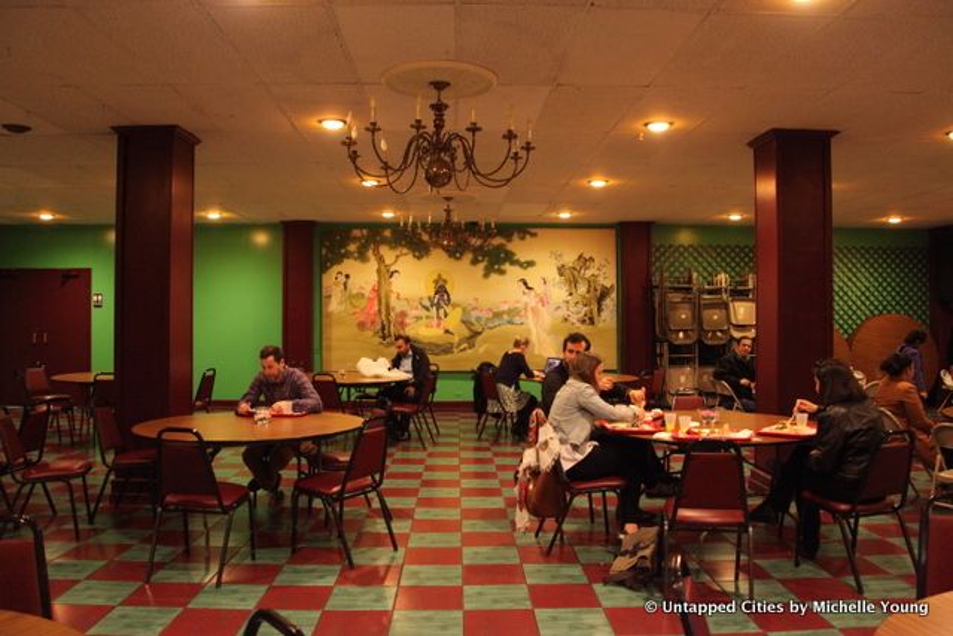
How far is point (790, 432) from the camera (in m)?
4.340
